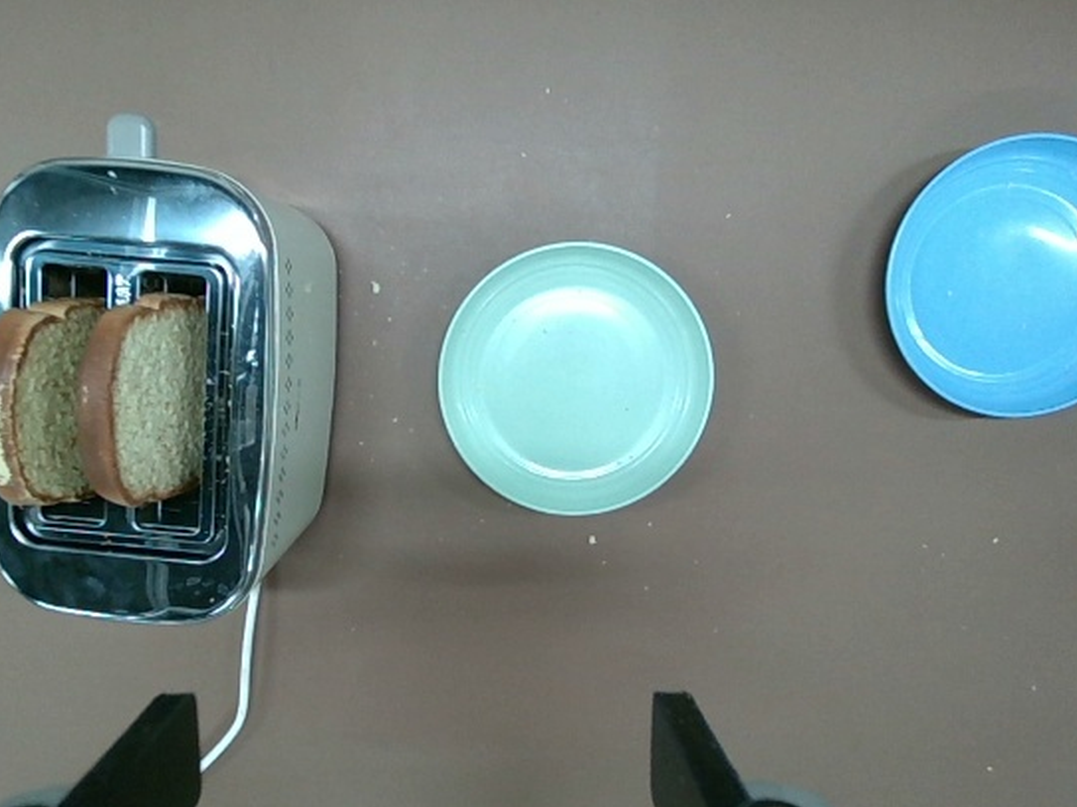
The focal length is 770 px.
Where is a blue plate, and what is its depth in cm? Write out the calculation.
Location: (996, 282)
Endpoints: (995, 143), (995, 415)
Apparent size = 415 - 143 = 272 px
Physical size ≈ 19.3 cm
Depth = focal length · physical size / apparent size = 770 · 19.3 / 272 = 54.6 cm
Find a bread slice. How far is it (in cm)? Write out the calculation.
Location: (141, 379)
Endpoints: (142, 298), (142, 504)
Apparent size = 504 - 298 = 206 px
Physical size ≈ 10.3 cm
Depth = focal length · physical size / apparent size = 770 · 10.3 / 206 = 38.5 cm
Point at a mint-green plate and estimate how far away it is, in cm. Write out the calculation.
Location: (578, 351)
Endpoints: (439, 378), (713, 378)
Apparent size = 713 - 439 = 274 px
Physical size ≈ 19.8 cm
Depth = focal length · physical size / apparent size = 770 · 19.8 / 274 = 55.6 cm
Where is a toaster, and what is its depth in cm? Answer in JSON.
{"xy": [119, 227], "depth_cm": 39.0}
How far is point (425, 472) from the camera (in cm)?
59.2
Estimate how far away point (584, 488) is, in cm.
57.7
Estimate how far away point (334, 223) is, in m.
0.567
